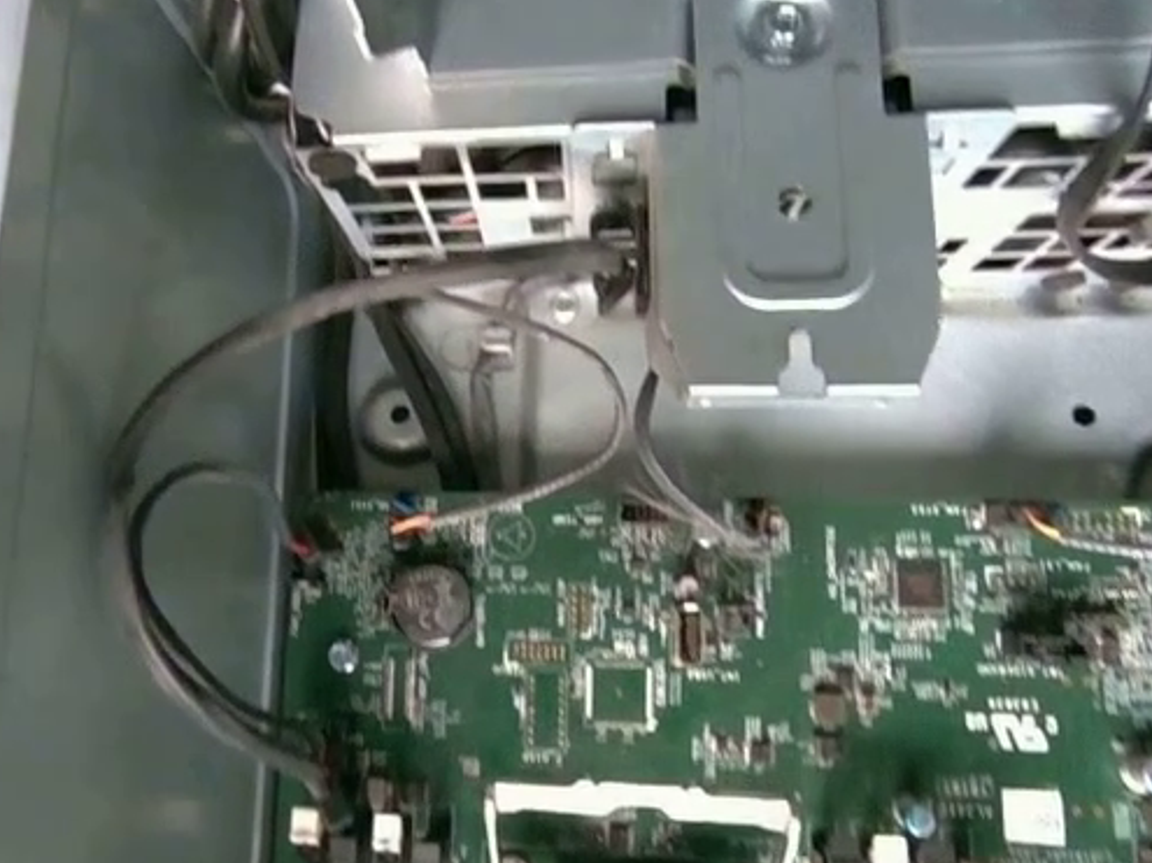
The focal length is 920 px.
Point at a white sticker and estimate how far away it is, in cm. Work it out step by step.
Position in the image: (1032, 810)
Edges: (1004, 817), (1064, 817)
Apparent span = 1064 - 1004 = 60 px
Actual span ~ 1.3 cm
Distance = focal length * actual span / apparent span = 920 * 1.3 / 60 = 19.9 cm
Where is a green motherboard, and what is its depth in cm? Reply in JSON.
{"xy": [948, 678], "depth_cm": 21.3}
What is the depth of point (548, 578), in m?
0.229
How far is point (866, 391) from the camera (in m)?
0.152
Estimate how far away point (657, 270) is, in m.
0.164
